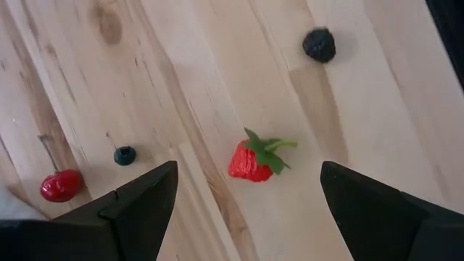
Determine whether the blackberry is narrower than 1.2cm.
nope
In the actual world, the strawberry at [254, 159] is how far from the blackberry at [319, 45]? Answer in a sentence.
It's about 10.0cm.
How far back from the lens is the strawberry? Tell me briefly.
Approximately 16.2cm.
